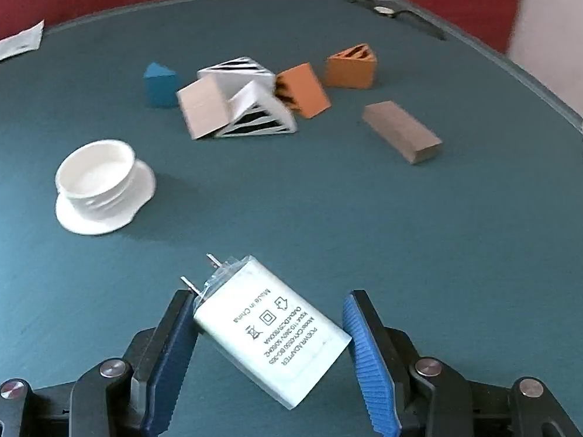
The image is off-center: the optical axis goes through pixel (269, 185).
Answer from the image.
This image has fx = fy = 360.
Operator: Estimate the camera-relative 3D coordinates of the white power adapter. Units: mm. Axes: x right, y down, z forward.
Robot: (1, 38, 99)
